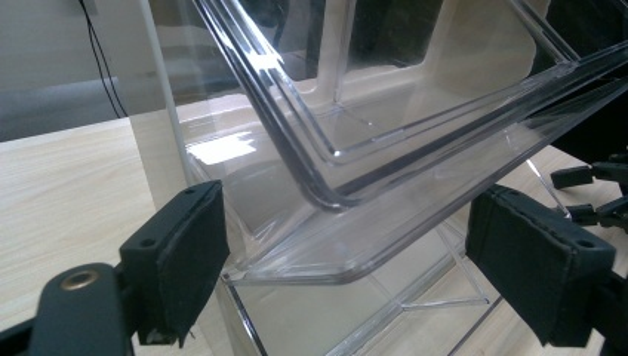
What is the direct line distance between the spot at pixel x=129, y=174 and the spot at pixel x=51, y=79?
a) 132.0 cm
b) 198.7 cm
=> a) 132.0 cm
the camera and the spot at pixel x=51, y=79 less than 200 cm apart?
a) Yes
b) No
=> a) Yes
The spot at pixel x=353, y=292 or the spot at pixel x=129, y=174: which one is farther away from the camera?
a) the spot at pixel x=353, y=292
b) the spot at pixel x=129, y=174
=> b) the spot at pixel x=129, y=174
what is distance of the spot at pixel x=339, y=310 to the camera
a) 35.6 cm
b) 25.4 cm
c) 18.1 cm
=> b) 25.4 cm
Checking: how far is the spot at pixel x=131, y=134 from my camera right now?
a) 39.8 cm
b) 22.4 cm
c) 7.1 cm
d) 12.6 cm
=> a) 39.8 cm
What depth would a depth sensor at the camera report for the spot at pixel x=80, y=60?
a) 211.4 cm
b) 128.8 cm
=> b) 128.8 cm
For the log: distance between the spot at pixel x=3, y=226 and the spot at pixel x=339, y=310?
a) 57.7 cm
b) 111.8 cm
c) 29.8 cm
=> c) 29.8 cm
In the actual world, the spot at pixel x=80, y=60 is how far from the spot at pixel x=353, y=292?
a) 152.4 cm
b) 291.1 cm
=> a) 152.4 cm
